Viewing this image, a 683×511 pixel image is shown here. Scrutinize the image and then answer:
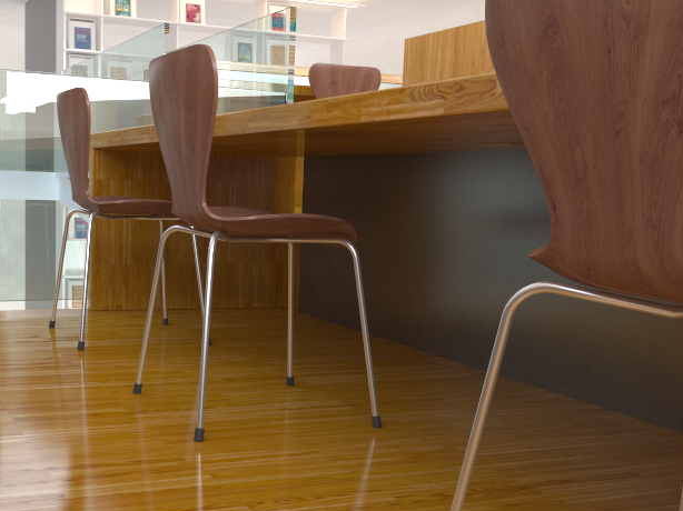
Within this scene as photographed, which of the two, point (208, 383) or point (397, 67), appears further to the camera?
point (397, 67)

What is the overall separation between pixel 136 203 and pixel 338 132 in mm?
914

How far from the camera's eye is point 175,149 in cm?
188

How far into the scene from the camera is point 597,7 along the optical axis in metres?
0.88

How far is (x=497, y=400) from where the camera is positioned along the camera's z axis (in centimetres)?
219

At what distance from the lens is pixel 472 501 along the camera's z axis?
4.78ft

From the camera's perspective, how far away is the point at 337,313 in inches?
129

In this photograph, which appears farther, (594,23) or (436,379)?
(436,379)

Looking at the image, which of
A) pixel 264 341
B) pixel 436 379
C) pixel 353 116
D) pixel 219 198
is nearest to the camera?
pixel 353 116

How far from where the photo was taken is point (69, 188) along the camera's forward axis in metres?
3.34

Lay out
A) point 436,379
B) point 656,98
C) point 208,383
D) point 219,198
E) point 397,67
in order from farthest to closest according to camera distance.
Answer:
point 397,67, point 219,198, point 436,379, point 208,383, point 656,98

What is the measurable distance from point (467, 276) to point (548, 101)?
5.49ft

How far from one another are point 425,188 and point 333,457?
1291 millimetres

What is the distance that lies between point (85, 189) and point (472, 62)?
1.21 m

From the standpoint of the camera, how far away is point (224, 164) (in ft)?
11.6

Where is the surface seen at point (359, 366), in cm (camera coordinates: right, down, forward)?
(5, 28, 253)

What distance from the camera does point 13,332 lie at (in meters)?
2.81

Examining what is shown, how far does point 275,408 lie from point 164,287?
1165mm

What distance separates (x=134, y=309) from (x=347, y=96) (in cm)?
196

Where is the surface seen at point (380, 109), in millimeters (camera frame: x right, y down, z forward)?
(60, -226, 1559)

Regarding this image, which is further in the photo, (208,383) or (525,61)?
(208,383)

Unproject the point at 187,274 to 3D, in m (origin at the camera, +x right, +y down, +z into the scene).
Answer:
(-0.55, 0.07, 3.50)

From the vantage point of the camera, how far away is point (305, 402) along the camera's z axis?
81.5 inches
